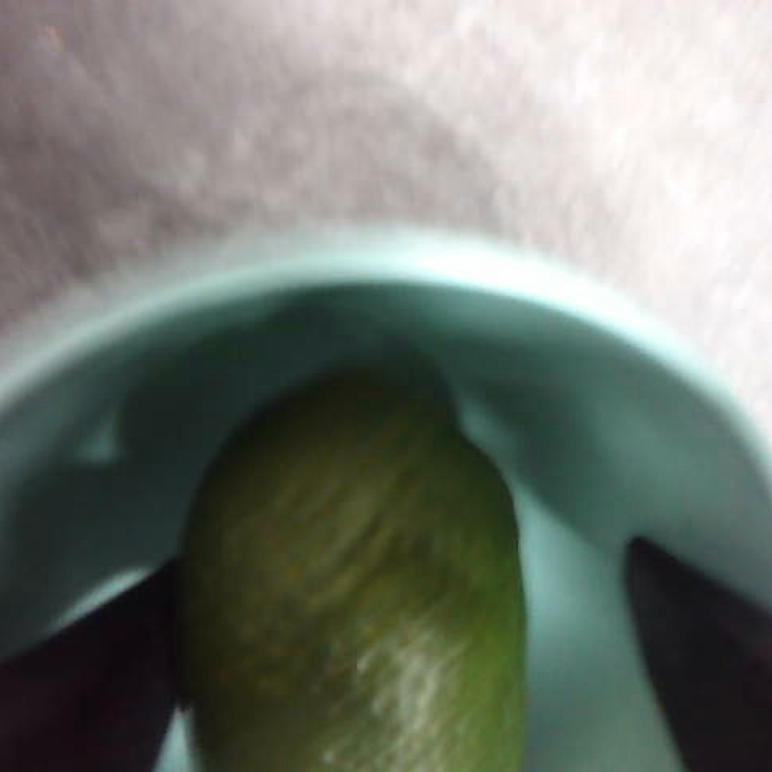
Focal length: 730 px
Along the image's vertical axis, the pale teal bowl seen at (x=378, y=274) is displaced from the dark green avocado in this direction: up.
the depth move for the pale teal bowl seen at (x=378, y=274) to reach the dark green avocado, relative to the camera, is closer
